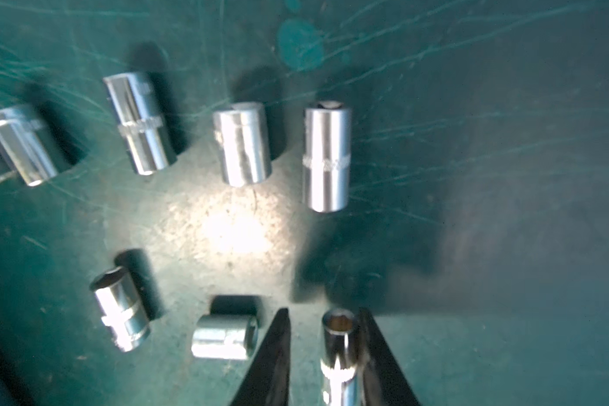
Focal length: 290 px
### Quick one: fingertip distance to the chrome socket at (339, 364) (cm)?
1.1 cm

